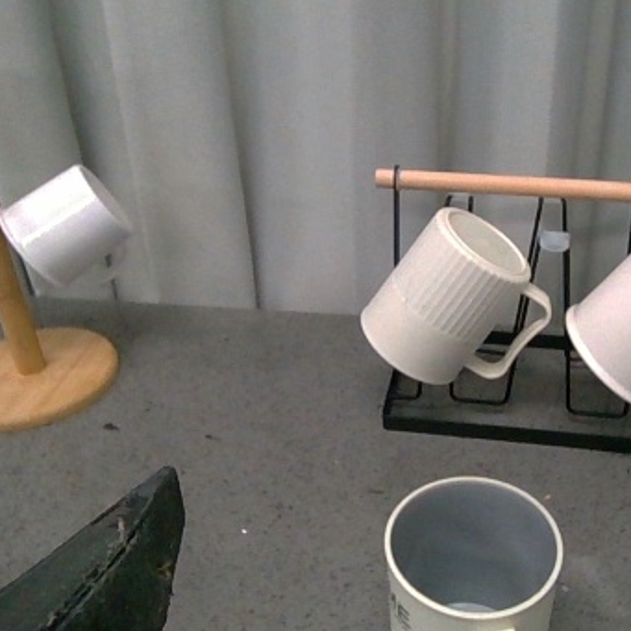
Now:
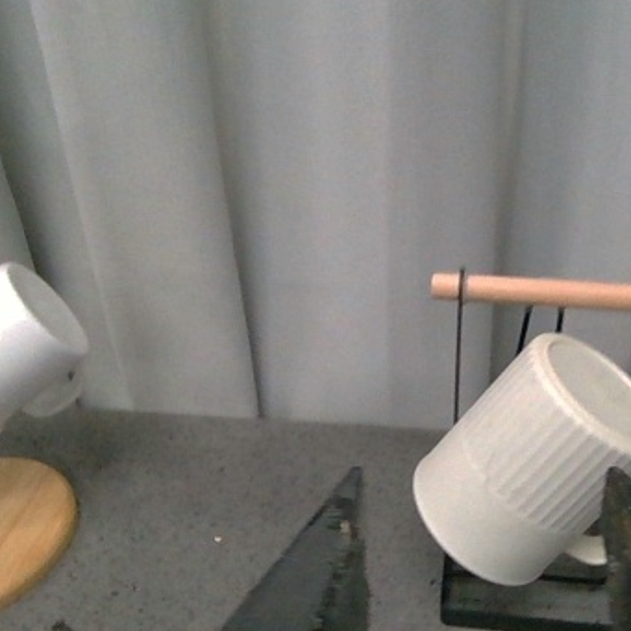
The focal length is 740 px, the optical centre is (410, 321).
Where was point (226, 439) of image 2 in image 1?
[231, 321]
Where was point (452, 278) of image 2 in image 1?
[389, 172]
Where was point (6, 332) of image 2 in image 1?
[79, 208]
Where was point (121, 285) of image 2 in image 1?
[154, 197]
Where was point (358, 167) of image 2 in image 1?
[331, 105]
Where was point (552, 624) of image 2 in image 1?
[461, 426]
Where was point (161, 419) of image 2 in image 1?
[181, 309]
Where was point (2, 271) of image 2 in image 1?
[75, 168]
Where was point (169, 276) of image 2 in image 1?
[191, 189]
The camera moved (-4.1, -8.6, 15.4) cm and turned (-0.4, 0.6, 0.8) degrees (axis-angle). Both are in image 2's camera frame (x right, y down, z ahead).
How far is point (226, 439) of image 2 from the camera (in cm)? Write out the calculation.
Same point in image 1: (231, 321)
Lens distortion: small
With the camera's turn undone = (231, 321) rotated by (0.4, -0.6, -0.8) degrees = (223, 318)
Disparity in y = 318 - 439 = -121 px
Pixels from centre = 318 - 321 = -3 px
Depth = (focal length × move down - pixels from centre × move ahead) / disparity = (740 × (-8.6) - (-3) × 15.4) / (-121) = (-6364 - (-46.2)) / (-121) = -6317.8 / (-121) = 52.2 cm
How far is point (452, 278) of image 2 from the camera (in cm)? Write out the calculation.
Same point in image 1: (389, 172)
Lens distortion: small
With the camera's turn undone = (389, 172) rotated by (0.4, -0.6, -0.8) degrees = (379, 167)
Disparity in y = 167 - 278 = -111 px
Pixels from centre = 167 - 321 = -154 px
Depth = (focal length × move down - pixels from centre × move ahead) / disparity = (740 × (-8.6) - (-154) × 15.4) / (-111) = (-6364 - (-2371.6)) / (-111) = -3992.4 / (-111) = 36.0 cm
